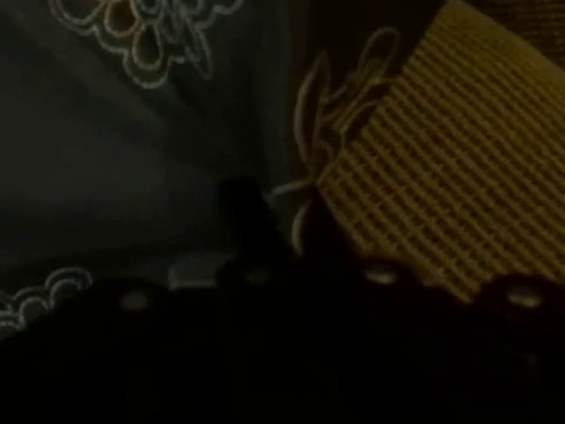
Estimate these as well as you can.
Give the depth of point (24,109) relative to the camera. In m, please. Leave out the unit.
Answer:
0.161
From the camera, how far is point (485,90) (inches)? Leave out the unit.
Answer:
12.9
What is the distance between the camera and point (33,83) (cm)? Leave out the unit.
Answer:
16.0
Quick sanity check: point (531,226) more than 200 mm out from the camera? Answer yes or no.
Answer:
yes
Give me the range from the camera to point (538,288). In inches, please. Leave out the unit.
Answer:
5.2
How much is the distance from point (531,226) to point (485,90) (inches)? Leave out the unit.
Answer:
2.4
